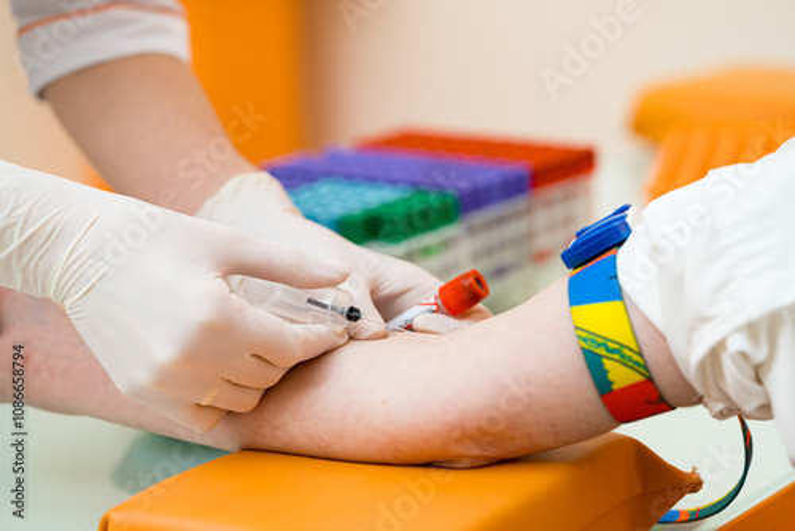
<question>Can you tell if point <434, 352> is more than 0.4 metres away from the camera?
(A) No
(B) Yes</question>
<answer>B</answer>
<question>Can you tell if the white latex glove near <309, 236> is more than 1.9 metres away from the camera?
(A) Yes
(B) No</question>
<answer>B</answer>
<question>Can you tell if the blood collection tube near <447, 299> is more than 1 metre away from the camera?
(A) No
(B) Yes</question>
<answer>A</answer>
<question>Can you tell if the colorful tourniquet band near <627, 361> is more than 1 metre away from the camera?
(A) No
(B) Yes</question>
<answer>A</answer>
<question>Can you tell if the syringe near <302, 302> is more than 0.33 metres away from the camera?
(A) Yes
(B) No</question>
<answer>A</answer>
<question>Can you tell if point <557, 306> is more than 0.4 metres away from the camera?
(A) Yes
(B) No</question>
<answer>A</answer>
